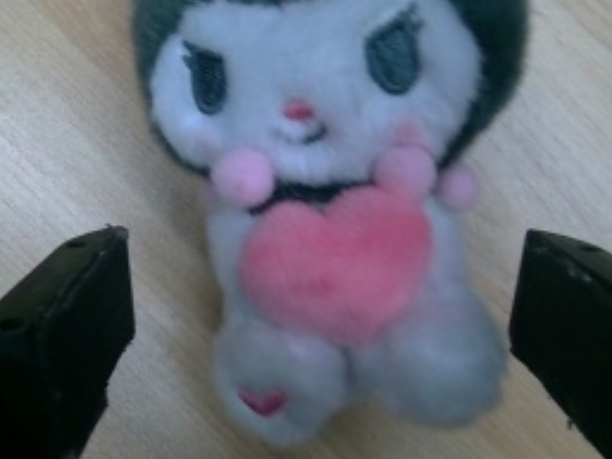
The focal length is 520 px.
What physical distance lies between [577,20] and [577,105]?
2.1 cm

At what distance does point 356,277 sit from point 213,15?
1.96 inches

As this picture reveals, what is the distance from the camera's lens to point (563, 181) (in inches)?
5.32

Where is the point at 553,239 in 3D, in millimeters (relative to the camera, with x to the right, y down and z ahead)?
(42, 2, 90)

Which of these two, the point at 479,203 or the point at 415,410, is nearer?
the point at 415,410

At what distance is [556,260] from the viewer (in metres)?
0.085

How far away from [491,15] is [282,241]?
50 mm

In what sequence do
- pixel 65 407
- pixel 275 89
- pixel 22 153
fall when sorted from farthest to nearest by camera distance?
pixel 22 153
pixel 275 89
pixel 65 407

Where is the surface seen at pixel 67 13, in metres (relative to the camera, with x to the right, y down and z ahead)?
(-0.059, -0.054, 0.125)

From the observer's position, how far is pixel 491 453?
0.451 ft

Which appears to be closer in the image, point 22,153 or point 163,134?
point 163,134

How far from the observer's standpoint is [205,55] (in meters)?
0.089

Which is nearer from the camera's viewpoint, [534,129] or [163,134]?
[163,134]

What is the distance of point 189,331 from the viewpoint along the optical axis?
0.130 metres

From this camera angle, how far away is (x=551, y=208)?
0.135m

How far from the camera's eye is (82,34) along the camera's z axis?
0.411ft

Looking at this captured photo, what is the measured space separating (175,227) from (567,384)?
91 mm

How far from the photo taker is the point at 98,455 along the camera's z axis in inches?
5.13

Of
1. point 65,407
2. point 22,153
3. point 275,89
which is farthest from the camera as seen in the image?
point 22,153

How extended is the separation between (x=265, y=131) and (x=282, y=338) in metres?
0.035

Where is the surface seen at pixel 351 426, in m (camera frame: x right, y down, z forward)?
(0.012, 0.052, 0.134)

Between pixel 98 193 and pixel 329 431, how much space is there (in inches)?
3.35

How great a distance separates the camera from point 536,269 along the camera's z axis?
0.089 metres
